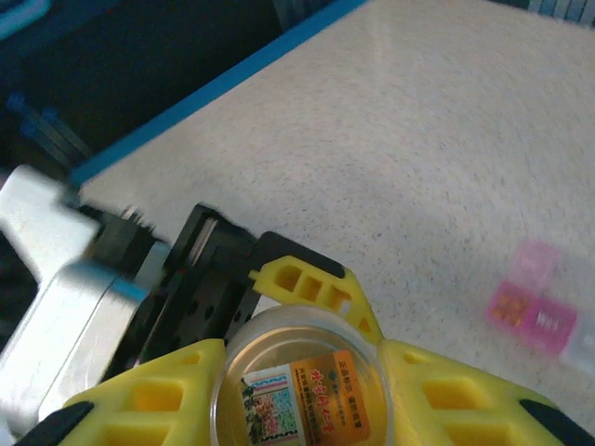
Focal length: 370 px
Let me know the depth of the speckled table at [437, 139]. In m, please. 0.437m
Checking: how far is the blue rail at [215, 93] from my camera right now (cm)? 64.8cm
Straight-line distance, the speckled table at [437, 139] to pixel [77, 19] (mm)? 522mm
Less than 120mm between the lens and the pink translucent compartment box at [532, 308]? nope
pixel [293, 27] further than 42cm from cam yep
